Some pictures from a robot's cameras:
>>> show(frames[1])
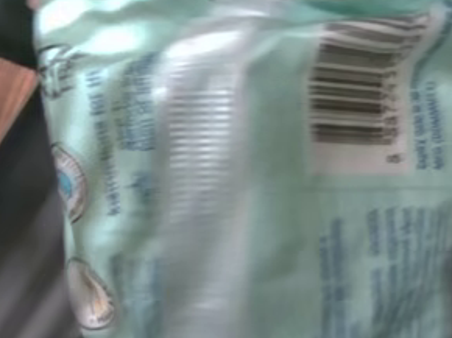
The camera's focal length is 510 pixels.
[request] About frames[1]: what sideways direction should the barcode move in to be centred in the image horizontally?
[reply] left
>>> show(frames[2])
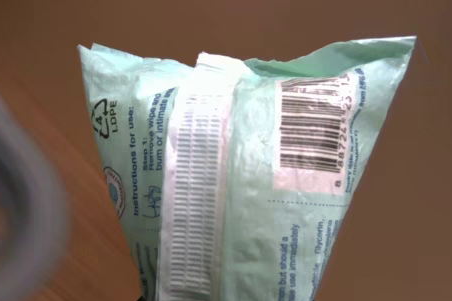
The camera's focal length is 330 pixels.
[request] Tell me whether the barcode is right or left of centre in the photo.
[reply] right
